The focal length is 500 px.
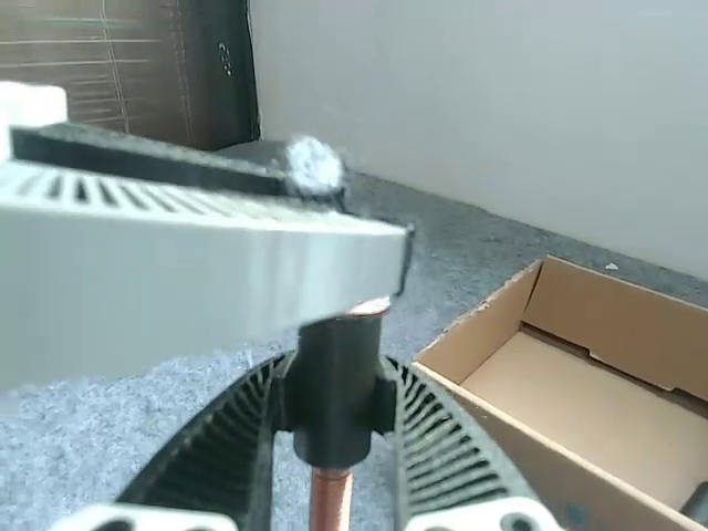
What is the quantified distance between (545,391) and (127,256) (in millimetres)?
295

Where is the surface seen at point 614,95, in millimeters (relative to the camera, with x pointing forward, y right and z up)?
(422, 209, 144)

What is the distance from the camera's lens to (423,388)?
0.107m

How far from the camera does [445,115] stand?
54.1 centimetres

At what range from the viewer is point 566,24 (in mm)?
427

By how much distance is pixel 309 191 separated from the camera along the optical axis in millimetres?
105

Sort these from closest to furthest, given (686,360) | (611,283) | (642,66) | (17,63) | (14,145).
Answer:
(14,145)
(686,360)
(611,283)
(642,66)
(17,63)

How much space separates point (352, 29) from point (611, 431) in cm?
50.6

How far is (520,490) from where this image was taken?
0.260 ft

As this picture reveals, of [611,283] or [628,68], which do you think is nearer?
[611,283]

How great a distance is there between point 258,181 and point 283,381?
0.142ft

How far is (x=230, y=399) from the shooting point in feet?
0.330

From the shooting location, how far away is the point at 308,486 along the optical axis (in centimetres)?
24.7

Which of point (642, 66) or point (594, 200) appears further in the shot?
point (594, 200)

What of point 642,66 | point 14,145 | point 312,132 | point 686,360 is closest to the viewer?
point 14,145

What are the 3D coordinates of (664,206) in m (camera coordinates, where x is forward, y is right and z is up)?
(0.425, 0.253, 0.051)

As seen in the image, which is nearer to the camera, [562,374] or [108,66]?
[562,374]

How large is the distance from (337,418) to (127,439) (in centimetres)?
21.4

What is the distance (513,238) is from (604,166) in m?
0.101

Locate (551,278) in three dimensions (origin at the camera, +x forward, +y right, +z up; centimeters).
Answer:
(33.8, 12.5, -0.8)

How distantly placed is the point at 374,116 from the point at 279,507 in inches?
18.86

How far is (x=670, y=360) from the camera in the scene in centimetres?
29.6

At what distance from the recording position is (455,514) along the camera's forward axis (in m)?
0.072
